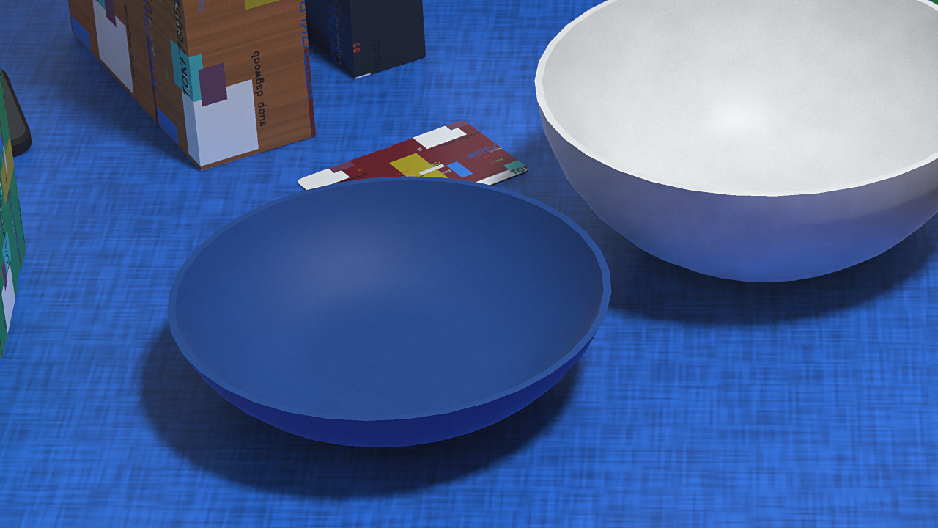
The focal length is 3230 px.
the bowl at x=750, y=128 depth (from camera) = 4.6 ft
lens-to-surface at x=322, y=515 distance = 3.9 ft
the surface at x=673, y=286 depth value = 4.3 ft
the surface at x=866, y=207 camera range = 4.1 ft
